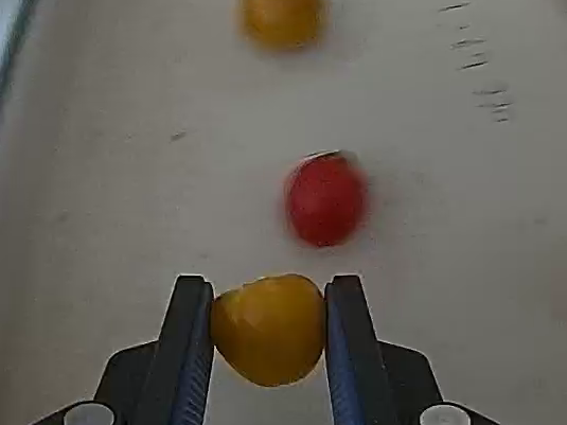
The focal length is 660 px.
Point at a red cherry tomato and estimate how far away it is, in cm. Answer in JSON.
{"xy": [324, 190], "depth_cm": 14.4}
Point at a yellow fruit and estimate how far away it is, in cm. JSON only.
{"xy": [271, 323], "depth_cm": 11.0}
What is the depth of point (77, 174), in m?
0.159
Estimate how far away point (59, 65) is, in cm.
16.2
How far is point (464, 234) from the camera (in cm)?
16.0
